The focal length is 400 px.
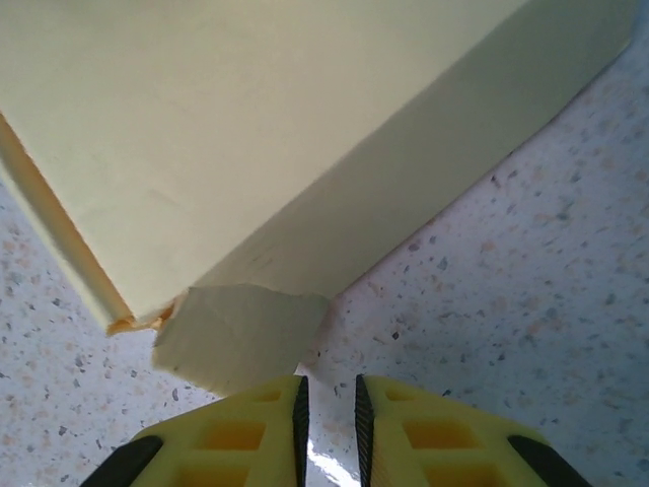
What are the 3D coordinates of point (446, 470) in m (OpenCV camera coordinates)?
(0.017, 0.032, 0.057)

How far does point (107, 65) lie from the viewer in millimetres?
95

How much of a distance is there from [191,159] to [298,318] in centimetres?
5.1

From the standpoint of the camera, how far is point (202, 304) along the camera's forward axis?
90 millimetres

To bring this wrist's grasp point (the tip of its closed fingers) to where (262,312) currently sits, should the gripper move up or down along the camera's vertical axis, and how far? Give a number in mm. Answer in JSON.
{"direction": "up", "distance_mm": 18}

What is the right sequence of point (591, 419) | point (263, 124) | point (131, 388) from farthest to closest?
point (131, 388)
point (591, 419)
point (263, 124)

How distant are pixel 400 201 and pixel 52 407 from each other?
0.14 m

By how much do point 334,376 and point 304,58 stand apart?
0.09 metres

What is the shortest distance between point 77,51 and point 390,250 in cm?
9.8

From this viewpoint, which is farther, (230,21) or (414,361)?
(414,361)

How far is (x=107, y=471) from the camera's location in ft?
0.18

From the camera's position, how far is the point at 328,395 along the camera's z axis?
4.83 inches

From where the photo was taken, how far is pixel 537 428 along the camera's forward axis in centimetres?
11.1

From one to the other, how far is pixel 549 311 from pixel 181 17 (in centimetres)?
12.3

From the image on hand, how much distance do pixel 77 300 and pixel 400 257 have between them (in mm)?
115

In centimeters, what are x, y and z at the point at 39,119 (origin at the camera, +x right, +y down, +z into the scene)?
(-7.1, -3.2, 9.8)

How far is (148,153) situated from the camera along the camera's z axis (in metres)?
0.09

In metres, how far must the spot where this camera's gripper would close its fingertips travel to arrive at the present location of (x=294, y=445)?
0.03

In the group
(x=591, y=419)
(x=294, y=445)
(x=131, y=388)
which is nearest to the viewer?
(x=294, y=445)

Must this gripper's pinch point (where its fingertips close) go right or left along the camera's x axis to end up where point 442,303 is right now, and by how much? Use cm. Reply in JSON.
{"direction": "right", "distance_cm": 3.3}

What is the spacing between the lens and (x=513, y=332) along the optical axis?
4.49 inches

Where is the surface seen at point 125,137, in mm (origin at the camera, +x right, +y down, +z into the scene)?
(-47, -26, 93)

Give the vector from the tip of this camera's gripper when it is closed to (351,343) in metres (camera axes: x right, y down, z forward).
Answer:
(0.006, -0.005, 0.029)

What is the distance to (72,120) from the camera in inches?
3.77

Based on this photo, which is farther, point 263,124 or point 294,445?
point 263,124

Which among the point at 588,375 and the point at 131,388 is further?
the point at 131,388

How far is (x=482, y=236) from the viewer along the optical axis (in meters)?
0.12
